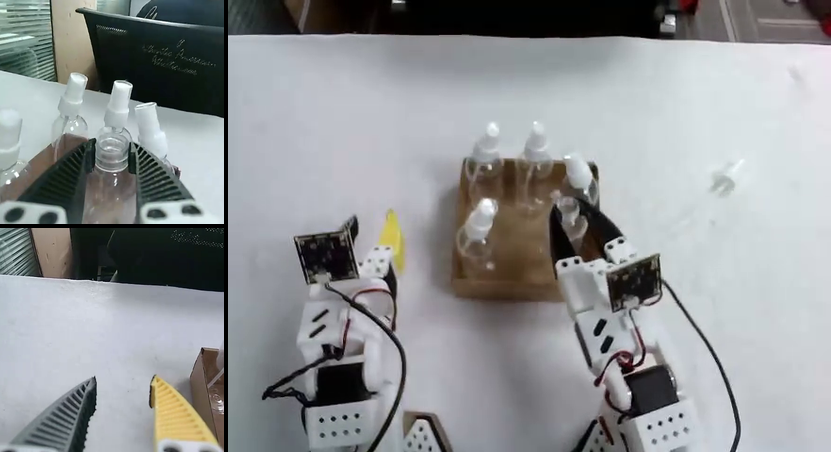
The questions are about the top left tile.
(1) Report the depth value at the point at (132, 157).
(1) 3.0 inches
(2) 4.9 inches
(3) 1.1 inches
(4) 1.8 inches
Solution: 2
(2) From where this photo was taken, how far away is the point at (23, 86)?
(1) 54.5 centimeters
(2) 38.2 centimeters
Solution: 1
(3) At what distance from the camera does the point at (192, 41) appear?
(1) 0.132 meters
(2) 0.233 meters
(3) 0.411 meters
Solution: 3
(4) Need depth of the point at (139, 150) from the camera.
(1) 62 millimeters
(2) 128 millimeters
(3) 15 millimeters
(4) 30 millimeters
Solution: 2
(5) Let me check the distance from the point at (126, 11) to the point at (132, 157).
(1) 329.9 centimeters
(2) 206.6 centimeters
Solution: 2
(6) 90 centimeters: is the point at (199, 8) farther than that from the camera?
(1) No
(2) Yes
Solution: 1
